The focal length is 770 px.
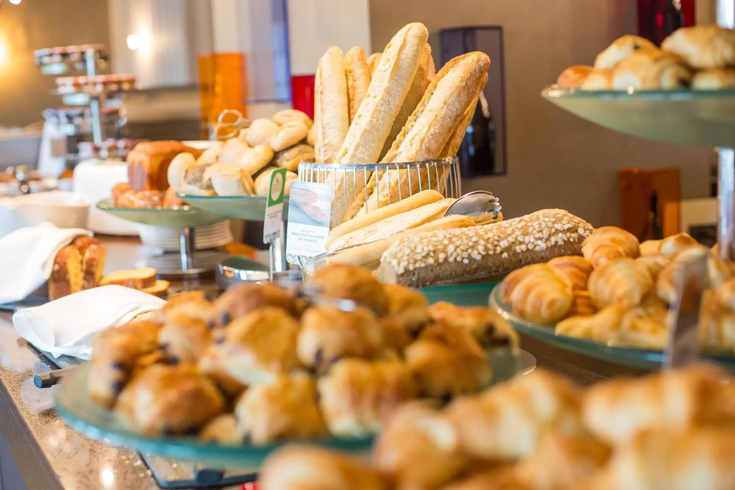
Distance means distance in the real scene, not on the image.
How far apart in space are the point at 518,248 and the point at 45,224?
1.24 meters

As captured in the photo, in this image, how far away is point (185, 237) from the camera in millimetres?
2021

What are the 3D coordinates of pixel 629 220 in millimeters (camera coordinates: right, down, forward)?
(1639, -154, 4828)

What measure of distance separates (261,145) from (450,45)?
268 centimetres

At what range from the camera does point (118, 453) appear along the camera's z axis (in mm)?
907

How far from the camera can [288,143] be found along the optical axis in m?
1.69

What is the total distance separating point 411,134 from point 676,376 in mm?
1019

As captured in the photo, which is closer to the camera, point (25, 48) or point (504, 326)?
point (504, 326)

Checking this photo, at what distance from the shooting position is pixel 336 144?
148 cm

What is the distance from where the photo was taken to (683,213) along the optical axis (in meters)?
4.78

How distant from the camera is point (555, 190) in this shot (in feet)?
15.4

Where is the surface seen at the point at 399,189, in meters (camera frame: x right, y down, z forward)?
(0.05, -0.10, 1.33)

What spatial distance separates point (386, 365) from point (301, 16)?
388 centimetres

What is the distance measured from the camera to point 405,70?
4.62 ft

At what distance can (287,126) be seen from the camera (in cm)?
174

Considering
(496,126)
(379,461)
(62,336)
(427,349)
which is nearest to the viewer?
(379,461)

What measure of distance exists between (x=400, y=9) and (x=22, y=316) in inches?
122

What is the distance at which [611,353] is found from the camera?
0.59 meters

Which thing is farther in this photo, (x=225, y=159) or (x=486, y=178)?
(x=486, y=178)

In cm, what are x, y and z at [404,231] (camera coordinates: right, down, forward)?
(5, -2, 112)

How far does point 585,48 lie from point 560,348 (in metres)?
3.82

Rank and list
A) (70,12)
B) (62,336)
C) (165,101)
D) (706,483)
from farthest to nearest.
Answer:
1. (70,12)
2. (165,101)
3. (62,336)
4. (706,483)

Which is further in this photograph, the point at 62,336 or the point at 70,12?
the point at 70,12
